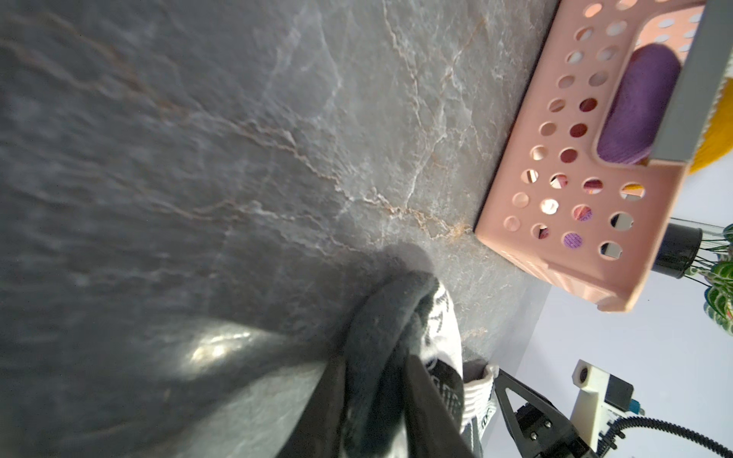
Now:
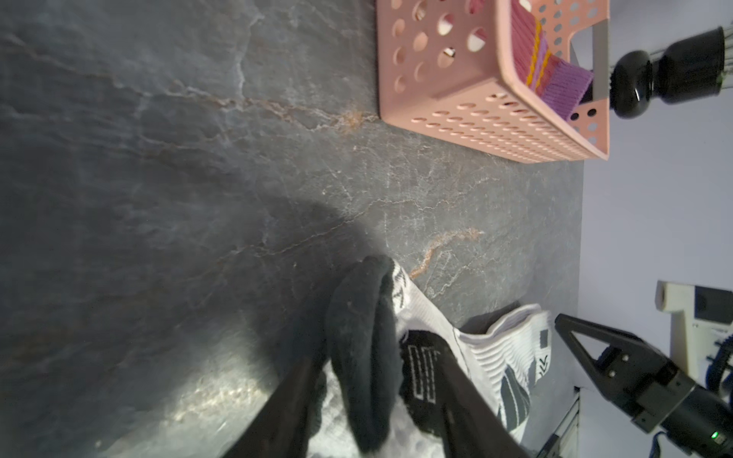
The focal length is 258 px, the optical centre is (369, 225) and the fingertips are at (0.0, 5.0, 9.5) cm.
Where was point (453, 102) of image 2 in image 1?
[558, 275]
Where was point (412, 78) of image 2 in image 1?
[526, 229]
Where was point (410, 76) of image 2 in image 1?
[526, 226]
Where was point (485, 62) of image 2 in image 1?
[611, 276]
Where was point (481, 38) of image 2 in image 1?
[615, 253]
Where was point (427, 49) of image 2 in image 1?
[554, 217]
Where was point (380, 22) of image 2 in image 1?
[510, 153]
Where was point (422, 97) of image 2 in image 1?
[530, 251]
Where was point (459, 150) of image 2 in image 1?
[502, 261]
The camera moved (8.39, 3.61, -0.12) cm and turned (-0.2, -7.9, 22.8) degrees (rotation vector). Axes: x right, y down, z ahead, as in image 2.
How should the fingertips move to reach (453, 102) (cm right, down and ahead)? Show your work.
Same point in image 1: (558, 275)
Lens distortion: small
Without the rotation = (558, 275) rotated by (0.2, 7.9, -22.8) degrees = (624, 186)
Disparity in x = 624 - 453 = 171 px
Pixels from centre = 624 - 369 = 255 px
Depth = (focal length · move right - pixels from centre · move ahead) / disparity = (258 · 8.39 - 255 · (-0.12)) / 171 = (2164.62 - (-30.6)) / 171 = 2195.22 / 171 = 12.8 cm
Right of the camera ≈ 4.2 cm
Down from the camera ≈ -5.7 cm
From the fingertips = (right, down, depth) - fingertips = (4.2, -5.7, 12.8) - (0.0, 5.0, 9.5) = (4.2, -10.7, 3.3) cm
Between the fingers? no
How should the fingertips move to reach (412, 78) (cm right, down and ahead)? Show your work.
Same point in image 1: (526, 229)
Lens distortion: small
Without the rotation = (526, 229) rotated by (0.2, 7.9, -22.8) degrees = (566, 154)
Disparity in x = 566 - 412 = 154 px
Pixels from centre = 566 - 369 = 197 px
Depth = (focal length · move right - pixels from centre · move ahead) / disparity = (258 · 8.39 - 197 · (-0.12)) / 154 = (2164.62 - (-23.64)) / 154 = 2188.26 / 154 = 14.2 cm
Right of the camera ≈ 2.3 cm
Down from the camera ≈ -7.6 cm
From the fingertips = (right, down, depth) - fingertips = (2.3, -7.6, 14.2) - (0.0, 5.0, 9.5) = (2.3, -12.6, 4.7) cm
Between the fingers? no
